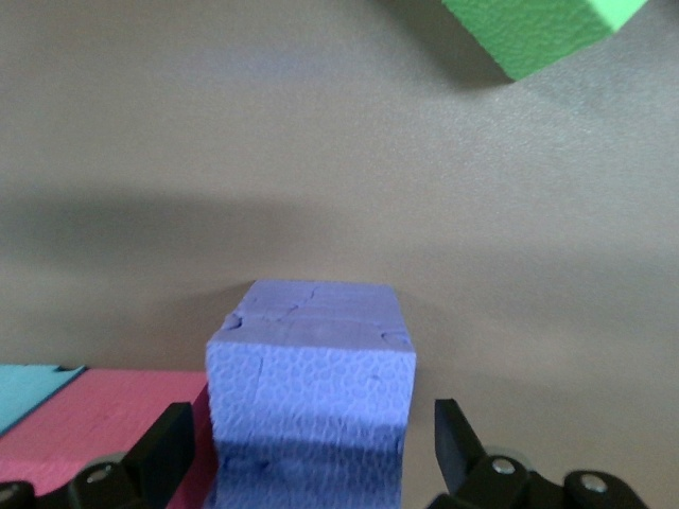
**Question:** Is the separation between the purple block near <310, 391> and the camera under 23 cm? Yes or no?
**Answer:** yes

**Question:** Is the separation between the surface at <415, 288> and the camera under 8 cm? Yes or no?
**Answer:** no

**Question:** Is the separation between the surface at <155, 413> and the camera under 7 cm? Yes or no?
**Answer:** no

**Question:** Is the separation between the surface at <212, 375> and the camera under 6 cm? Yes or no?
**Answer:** no

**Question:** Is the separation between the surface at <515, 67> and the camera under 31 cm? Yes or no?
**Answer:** yes

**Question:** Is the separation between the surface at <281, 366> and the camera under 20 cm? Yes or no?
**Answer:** yes

